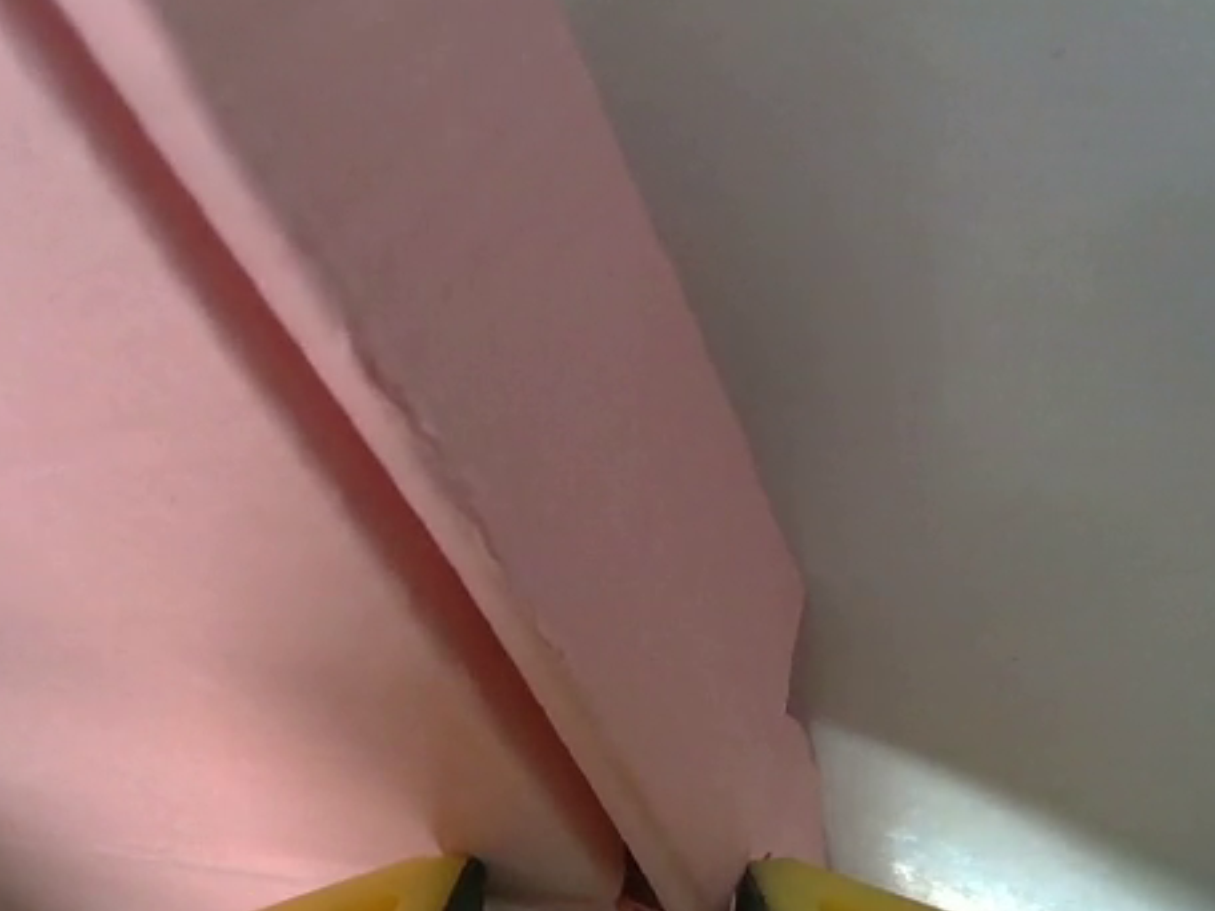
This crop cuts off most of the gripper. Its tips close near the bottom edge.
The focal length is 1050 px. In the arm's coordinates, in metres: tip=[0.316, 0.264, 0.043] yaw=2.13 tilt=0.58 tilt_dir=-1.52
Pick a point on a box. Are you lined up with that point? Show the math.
Box: at (547, 507)
Going straight down, the gripper lands at: (606, 907)
Offset right in the image ~ 0.003 m
Offset up in the image ~ 0.039 m
Image right, in the arm's axes = (cos(yaw), sin(yaw)) = (cos(2.13), sin(2.13)) = (-0.531, 0.848)
Image up, in the arm's axes = (-sin(yaw), cos(yaw)) = (-0.848, -0.531)
Move = offset right * image right + offset up * image up = 0.003 * (-0.531, 0.848) + 0.039 * (-0.848, -0.531) = (-0.035, -0.018) m
Target = tip + move = (0.316, 0.264) + (-0.035, -0.018) = (0.281, 0.246) m
Distance to move = sqrt((-0.035)**2 + (-0.018)**2) = 0.039 m
Lined up (within 0.02 m)? 0.039 >= 0.02, so no
